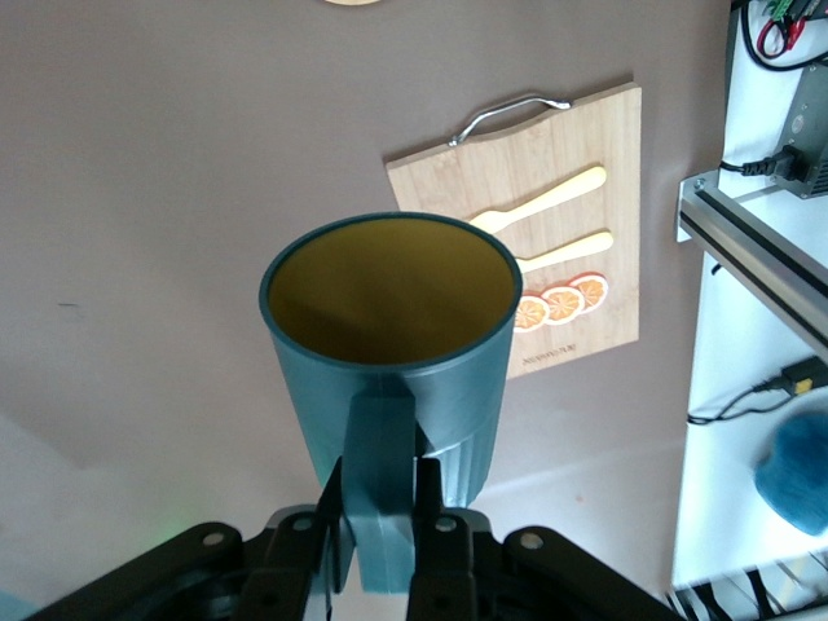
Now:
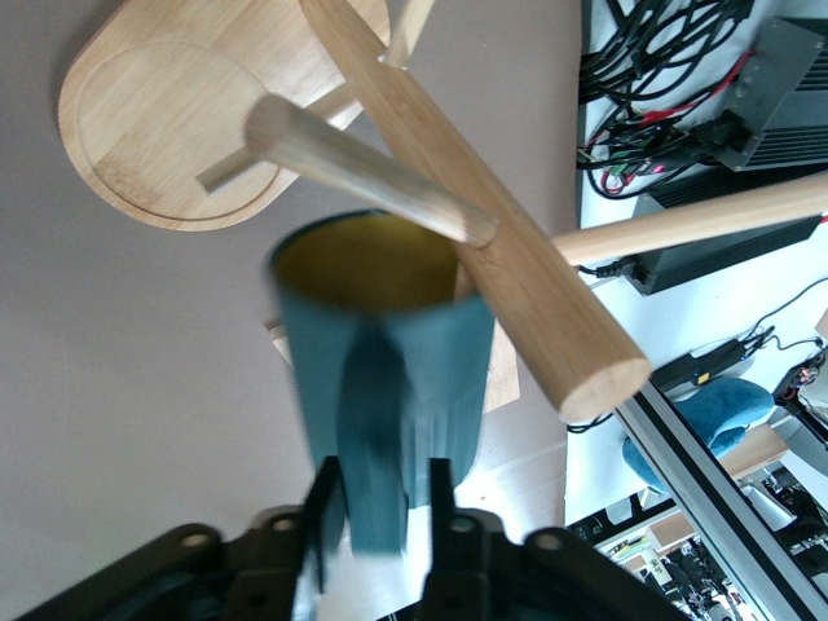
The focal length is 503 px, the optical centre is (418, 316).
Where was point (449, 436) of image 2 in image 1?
moved
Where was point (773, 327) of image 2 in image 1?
out of view
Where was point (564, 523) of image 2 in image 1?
[671, 581]
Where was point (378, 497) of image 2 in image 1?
moved
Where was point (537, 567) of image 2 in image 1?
on the gripper
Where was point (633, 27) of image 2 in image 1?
out of view
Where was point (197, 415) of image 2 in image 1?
hidden
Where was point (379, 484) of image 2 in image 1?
moved
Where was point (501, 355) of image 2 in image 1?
[622, 265]
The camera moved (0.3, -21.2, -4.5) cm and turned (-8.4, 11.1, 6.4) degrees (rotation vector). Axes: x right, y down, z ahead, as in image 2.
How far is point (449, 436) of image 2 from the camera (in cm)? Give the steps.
In image 1: it moved, so can't triangulate
Estimated depth ≈ 15.4 cm
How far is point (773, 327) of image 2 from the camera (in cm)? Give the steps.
In image 1: out of view, so can't triangulate
Estimated depth ≈ 96.2 cm
